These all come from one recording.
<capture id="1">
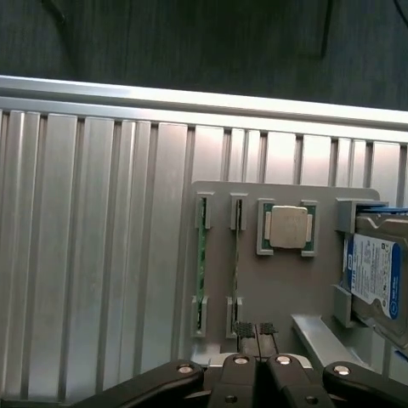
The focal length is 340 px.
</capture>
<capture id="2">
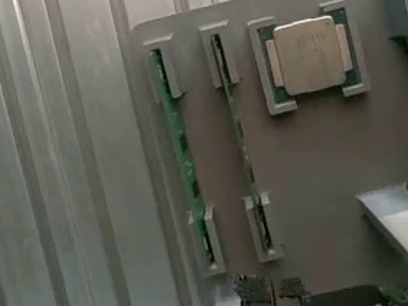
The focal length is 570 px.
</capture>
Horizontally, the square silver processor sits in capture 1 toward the right.
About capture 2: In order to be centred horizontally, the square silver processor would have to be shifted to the left.
